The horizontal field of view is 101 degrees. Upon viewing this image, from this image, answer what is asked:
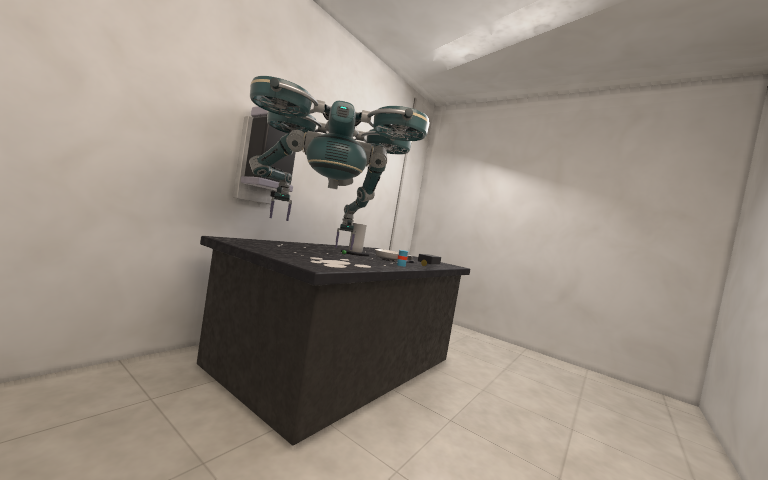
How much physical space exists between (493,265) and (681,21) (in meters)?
2.183

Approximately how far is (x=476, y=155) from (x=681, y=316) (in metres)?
2.212

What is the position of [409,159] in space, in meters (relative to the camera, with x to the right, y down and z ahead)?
(0.284, -0.898, 3.563)

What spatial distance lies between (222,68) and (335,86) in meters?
0.916

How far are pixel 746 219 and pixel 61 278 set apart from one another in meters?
3.985

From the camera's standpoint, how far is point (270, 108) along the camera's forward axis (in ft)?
4.530

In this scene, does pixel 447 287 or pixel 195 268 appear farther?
pixel 447 287

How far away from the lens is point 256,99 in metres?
1.271

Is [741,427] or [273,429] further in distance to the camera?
[741,427]

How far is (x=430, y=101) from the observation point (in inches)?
144.64

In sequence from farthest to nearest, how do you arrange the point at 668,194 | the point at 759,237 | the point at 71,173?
the point at 668,194
the point at 759,237
the point at 71,173

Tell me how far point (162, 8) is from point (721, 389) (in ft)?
12.695

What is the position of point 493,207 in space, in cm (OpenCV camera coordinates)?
(113.7, -33.7, 331.7)

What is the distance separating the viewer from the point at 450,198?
3.606 metres

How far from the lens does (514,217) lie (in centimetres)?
318.9

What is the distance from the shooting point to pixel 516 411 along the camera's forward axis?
72.70 inches

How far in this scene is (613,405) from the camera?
84.13 inches

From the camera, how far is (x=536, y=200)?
3080mm

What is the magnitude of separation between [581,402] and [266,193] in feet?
8.246

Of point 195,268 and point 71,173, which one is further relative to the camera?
point 195,268

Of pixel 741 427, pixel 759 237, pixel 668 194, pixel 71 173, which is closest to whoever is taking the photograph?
pixel 71 173

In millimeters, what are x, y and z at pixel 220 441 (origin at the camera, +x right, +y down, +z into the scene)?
(-636, 783, 1242)

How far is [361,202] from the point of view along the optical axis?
1.769 metres
